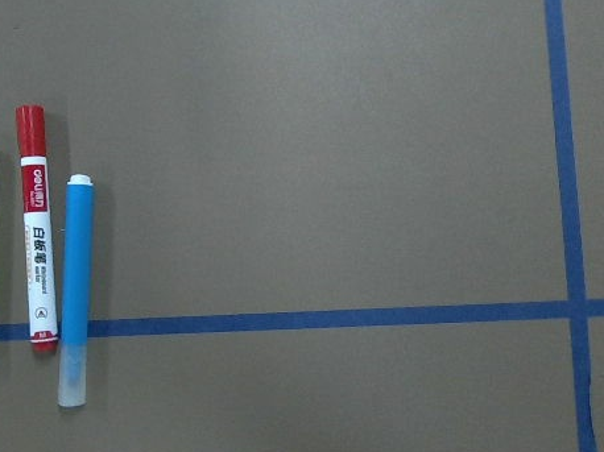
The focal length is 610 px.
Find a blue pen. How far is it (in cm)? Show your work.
Pixel: (79, 189)
Edge pixels: (70, 406), (80, 175)
Size in the image = sqrt((80 - 70)^2 + (406 - 175)^2) = 231 px
Physical size ≈ 13.4 cm
Depth = focal length * physical size / size in the image = 610 * 13.4 / 231 = 35.4 cm
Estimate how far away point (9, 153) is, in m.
0.373
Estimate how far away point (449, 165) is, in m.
0.357
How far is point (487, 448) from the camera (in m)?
0.345
